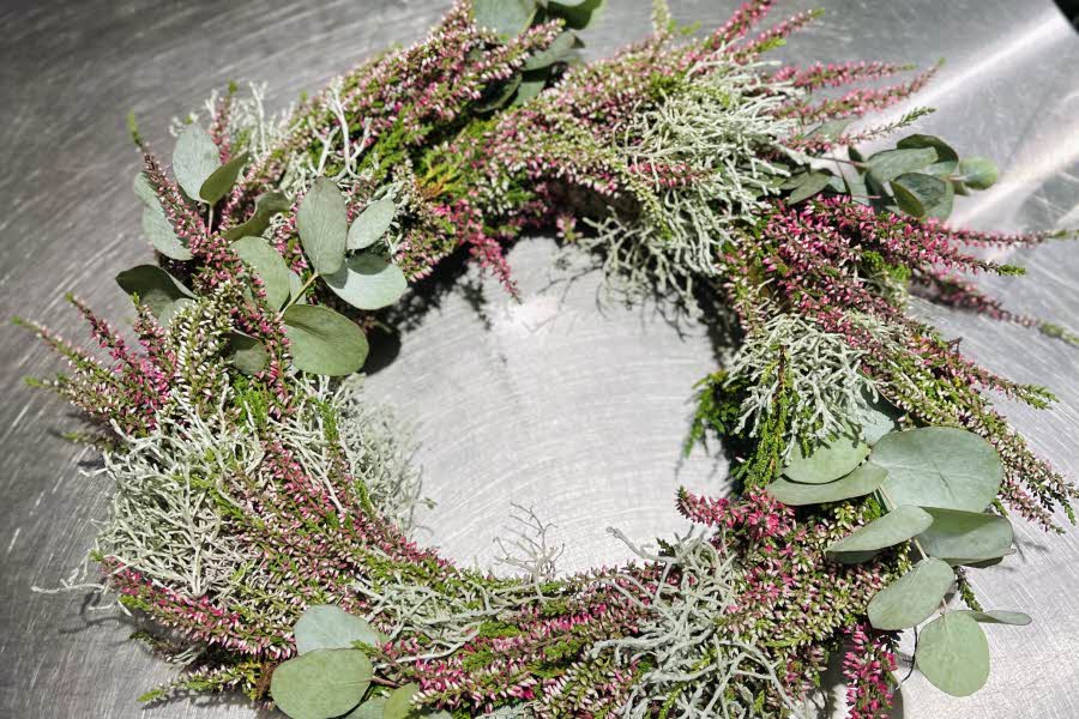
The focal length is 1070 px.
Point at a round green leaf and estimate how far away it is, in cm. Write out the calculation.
Pixel: (939, 467)
Edge pixels: (872, 457), (1002, 478)
Apparent size = sqrt((1002 - 872)^2 + (478 - 457)^2) = 132 px
Actual size: about 4.7 cm
Depth = focal length * actual size / apparent size = 1070 * 4.7 / 132 = 38.1 cm
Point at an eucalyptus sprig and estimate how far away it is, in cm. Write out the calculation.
Pixel: (927, 520)
Edge pixels: (881, 415), (987, 678)
Apparent size = sqrt((987 - 881)^2 + (678 - 415)^2) = 284 px
Actual size: about 9.9 cm
Depth = focal length * actual size / apparent size = 1070 * 9.9 / 284 = 37.3 cm
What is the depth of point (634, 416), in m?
0.449
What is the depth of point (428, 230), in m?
0.423
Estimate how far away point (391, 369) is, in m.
0.456
